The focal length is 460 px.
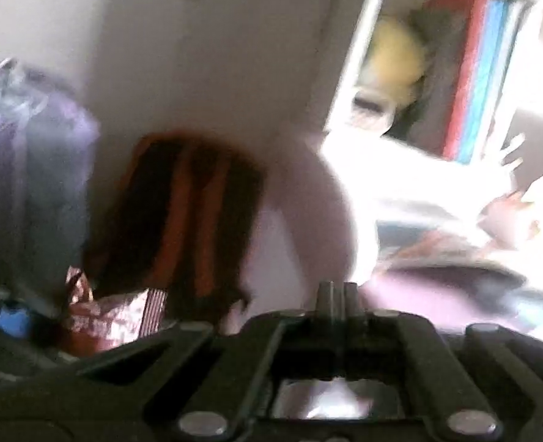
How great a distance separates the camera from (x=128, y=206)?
2.654 ft

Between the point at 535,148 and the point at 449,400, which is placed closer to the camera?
the point at 449,400

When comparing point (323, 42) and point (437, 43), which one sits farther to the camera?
point (323, 42)

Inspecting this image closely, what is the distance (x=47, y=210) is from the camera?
2.276 feet

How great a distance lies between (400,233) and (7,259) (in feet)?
2.06

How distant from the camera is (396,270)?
466 mm

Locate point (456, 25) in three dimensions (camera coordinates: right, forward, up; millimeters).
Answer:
(287, 631, 310)

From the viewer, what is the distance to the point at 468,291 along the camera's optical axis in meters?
0.46

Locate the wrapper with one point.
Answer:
(110,314)

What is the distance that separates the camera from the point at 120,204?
2.653 feet

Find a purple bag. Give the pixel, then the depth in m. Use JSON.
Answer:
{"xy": [19, 161], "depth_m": 0.633}

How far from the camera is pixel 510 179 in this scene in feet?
2.81

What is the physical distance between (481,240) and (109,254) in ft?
2.08

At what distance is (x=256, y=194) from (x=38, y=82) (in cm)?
44.0

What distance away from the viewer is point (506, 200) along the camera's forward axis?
0.59 metres

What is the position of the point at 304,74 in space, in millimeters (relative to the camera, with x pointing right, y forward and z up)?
(58, 835, 277)

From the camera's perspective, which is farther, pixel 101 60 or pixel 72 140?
pixel 101 60

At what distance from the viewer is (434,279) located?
0.47 m

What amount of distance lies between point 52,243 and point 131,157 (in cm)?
22.8
